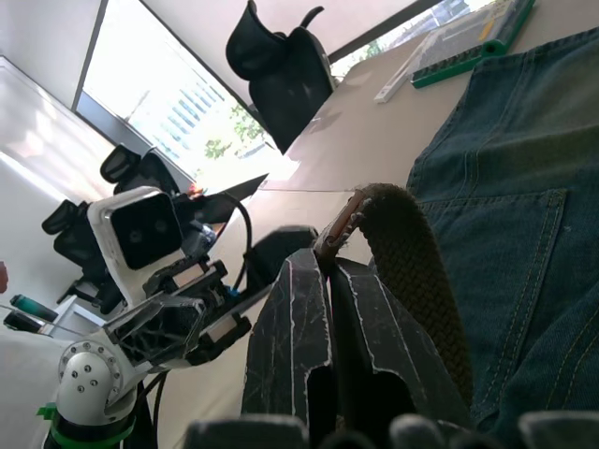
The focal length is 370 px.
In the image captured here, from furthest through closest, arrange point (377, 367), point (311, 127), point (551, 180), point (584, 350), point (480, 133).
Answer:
1. point (311, 127)
2. point (480, 133)
3. point (551, 180)
4. point (584, 350)
5. point (377, 367)

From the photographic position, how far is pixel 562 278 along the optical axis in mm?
224

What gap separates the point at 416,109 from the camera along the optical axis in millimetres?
527

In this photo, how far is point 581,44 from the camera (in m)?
0.358

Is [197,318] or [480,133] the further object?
[480,133]

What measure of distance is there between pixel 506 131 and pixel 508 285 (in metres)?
0.181

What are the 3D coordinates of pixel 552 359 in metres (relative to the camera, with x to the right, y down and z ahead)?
(0.134, 0.071, 0.195)

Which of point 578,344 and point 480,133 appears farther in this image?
point 480,133

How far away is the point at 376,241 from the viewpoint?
115 mm

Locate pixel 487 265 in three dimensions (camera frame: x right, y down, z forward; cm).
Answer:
(13.7, 2.9, 27.0)

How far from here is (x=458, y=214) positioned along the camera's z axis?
32.7 centimetres

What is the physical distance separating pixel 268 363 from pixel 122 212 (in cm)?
19.4

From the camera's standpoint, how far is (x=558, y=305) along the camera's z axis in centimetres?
21.5

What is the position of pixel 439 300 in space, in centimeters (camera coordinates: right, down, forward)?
(4.3, 2.3, 11.4)

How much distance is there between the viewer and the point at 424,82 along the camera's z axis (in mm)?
560

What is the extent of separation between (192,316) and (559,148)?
303 millimetres

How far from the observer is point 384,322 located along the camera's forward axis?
0.218 ft

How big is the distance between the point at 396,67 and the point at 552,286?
0.587 meters

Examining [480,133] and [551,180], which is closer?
[551,180]

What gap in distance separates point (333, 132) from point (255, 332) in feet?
2.218

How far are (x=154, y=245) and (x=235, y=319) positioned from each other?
70mm

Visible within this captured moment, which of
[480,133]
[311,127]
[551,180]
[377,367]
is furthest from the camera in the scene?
[311,127]

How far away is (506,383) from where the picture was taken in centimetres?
20.6
